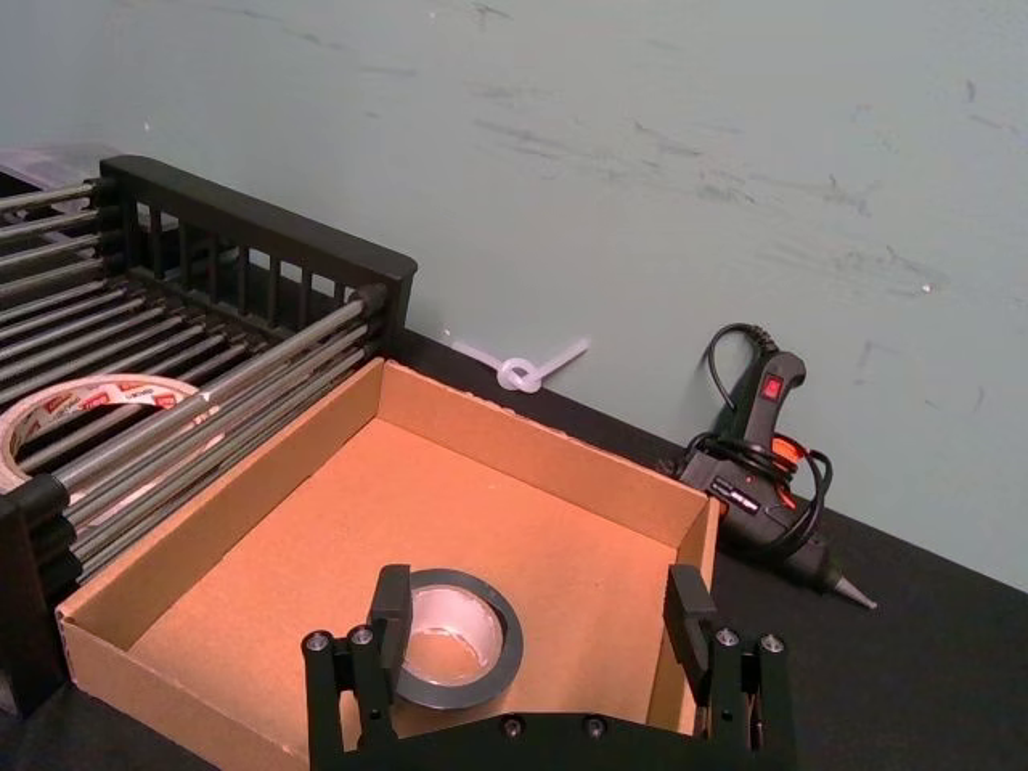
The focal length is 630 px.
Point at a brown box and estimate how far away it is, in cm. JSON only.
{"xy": [402, 469], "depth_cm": 34.1}
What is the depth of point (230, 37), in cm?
43.0
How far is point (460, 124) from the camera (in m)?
0.388
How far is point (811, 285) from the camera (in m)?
0.346
